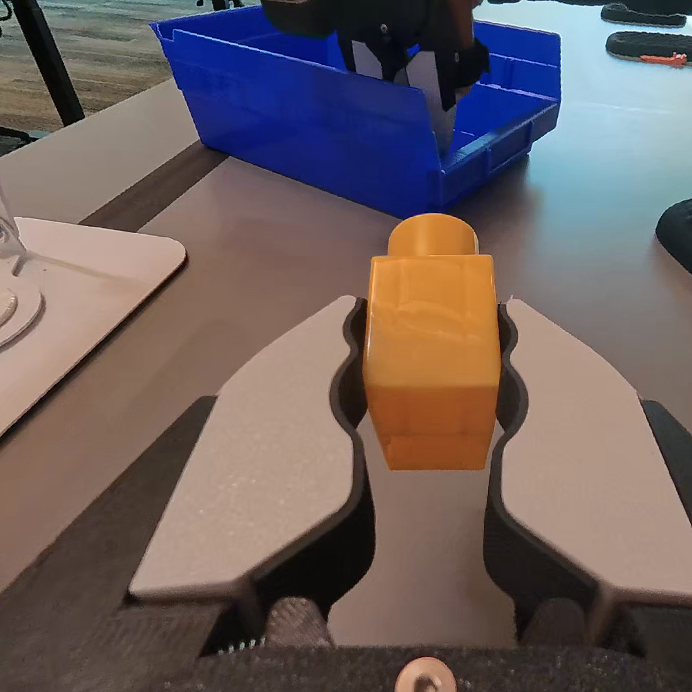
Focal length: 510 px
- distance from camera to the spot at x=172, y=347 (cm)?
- 30.5 centimeters
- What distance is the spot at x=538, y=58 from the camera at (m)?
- 0.435 meters
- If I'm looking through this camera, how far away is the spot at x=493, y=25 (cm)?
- 44.7 centimeters
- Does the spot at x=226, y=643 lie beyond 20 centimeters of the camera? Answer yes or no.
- no
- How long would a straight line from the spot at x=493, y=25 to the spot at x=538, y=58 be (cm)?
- 5.2 centimeters
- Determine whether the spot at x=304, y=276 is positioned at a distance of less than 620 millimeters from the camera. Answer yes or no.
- yes
